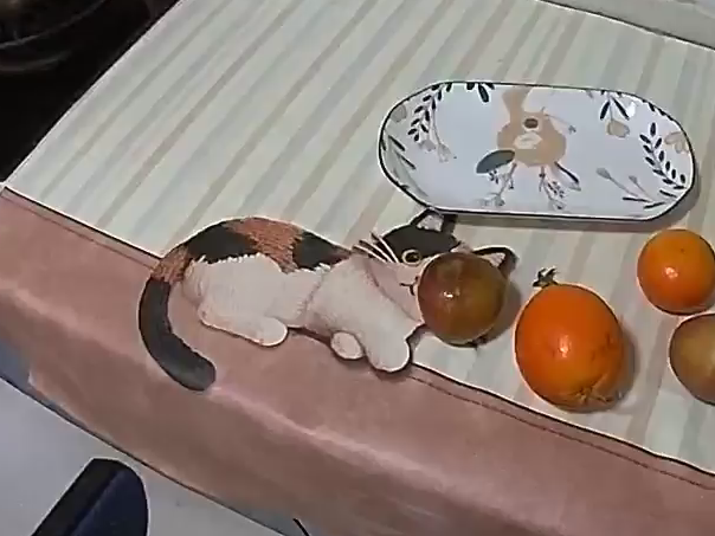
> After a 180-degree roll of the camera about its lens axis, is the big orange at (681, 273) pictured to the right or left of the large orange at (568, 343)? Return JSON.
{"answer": "left"}
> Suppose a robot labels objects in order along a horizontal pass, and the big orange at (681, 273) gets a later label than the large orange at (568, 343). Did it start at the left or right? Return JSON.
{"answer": "left"}
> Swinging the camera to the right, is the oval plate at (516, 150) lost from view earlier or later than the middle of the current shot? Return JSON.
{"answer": "later"}
